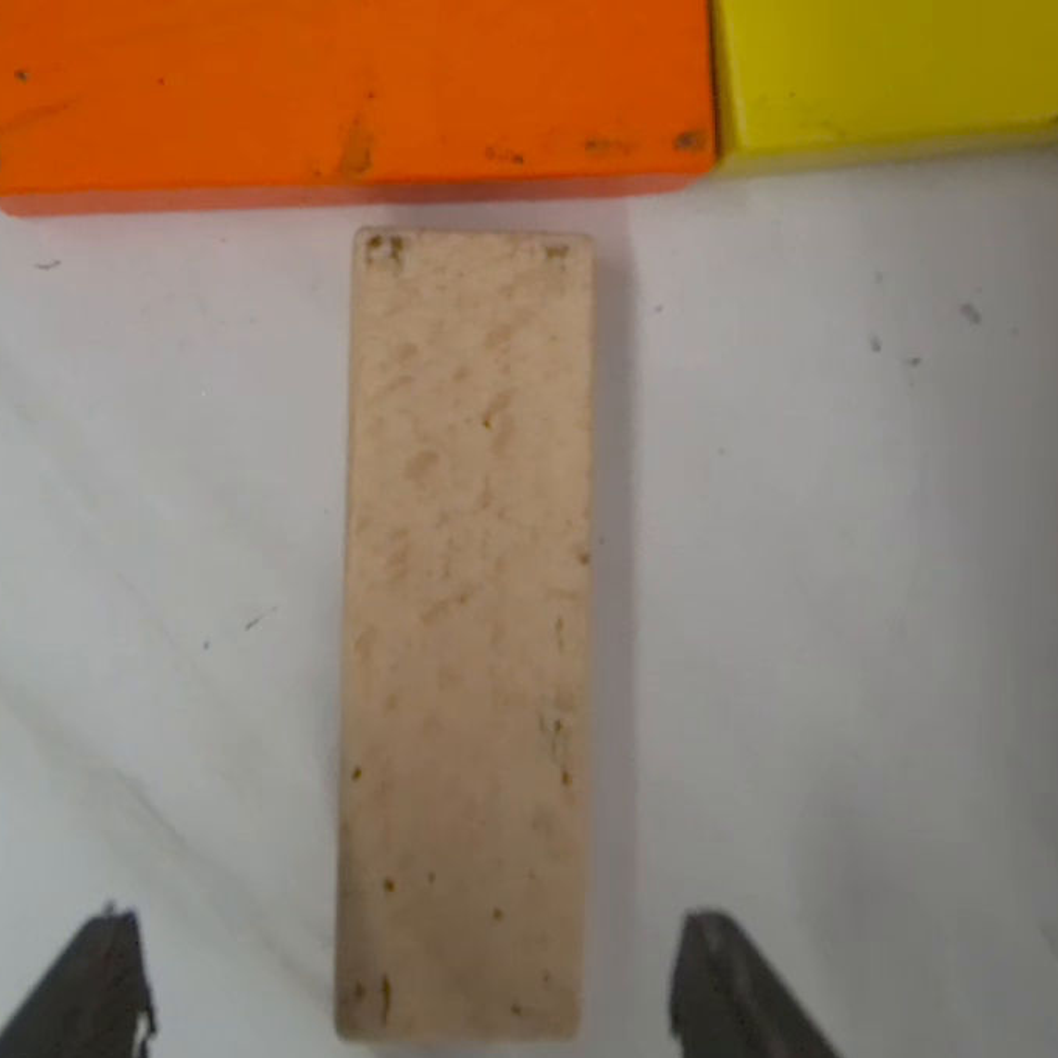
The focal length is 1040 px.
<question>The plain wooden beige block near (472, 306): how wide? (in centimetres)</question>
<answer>2.9</answer>
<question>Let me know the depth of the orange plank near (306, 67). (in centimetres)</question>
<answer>12.5</answer>
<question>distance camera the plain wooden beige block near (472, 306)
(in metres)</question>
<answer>0.125</answer>
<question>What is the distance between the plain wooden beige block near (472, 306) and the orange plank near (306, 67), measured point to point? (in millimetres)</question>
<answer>33</answer>
